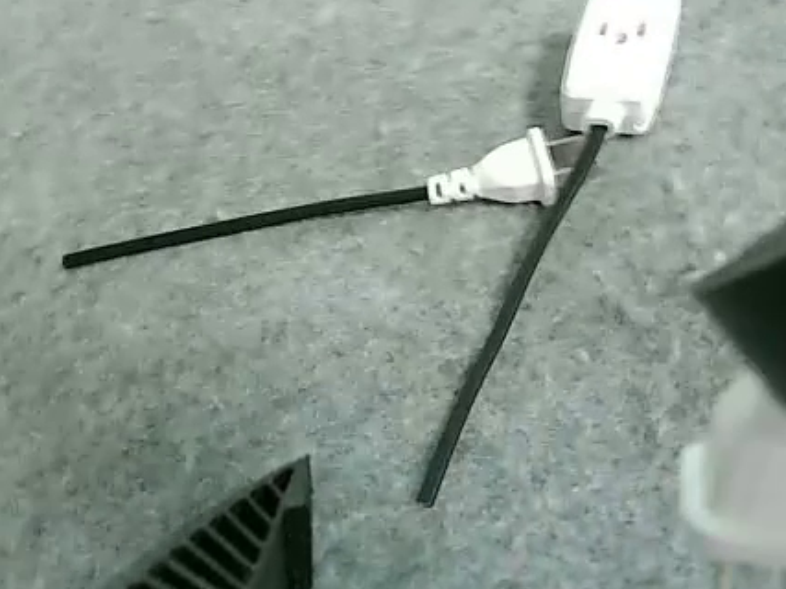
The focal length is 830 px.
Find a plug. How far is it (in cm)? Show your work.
Location: (626, 37)
Edges: (570, 50), (669, 70)
Size in pixels = sqrt((669 - 570)^2 + (70 - 50)^2) = 101 px
Actual size ≈ 3.1 cm
Distance from the camera = focal length * actual size / size in pixels = 830 * 3.1 / 101 = 25.5 cm
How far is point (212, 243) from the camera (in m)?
0.273
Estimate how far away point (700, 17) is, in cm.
27.8
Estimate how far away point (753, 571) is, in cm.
18.5
